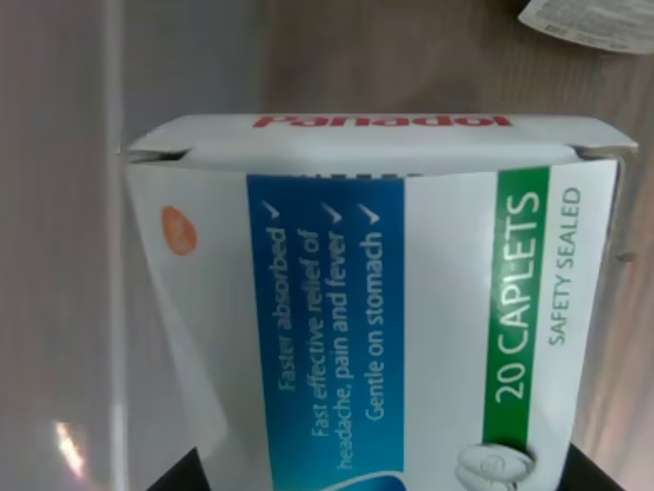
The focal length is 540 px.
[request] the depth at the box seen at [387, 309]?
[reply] 5.8 centimeters or so.
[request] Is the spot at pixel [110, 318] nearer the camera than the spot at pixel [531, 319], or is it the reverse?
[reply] I'd say the spot at pixel [531, 319].
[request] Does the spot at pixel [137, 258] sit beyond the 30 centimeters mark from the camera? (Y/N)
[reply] N.
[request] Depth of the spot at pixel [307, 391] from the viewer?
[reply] The camera is 6.2 centimeters from the spot at pixel [307, 391].
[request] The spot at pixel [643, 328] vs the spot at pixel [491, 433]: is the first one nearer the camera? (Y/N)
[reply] N.
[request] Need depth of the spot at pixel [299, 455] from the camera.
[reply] Roughly 6.5 centimeters.
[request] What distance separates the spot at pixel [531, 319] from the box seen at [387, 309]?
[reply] That's roughly 1.6 centimeters.
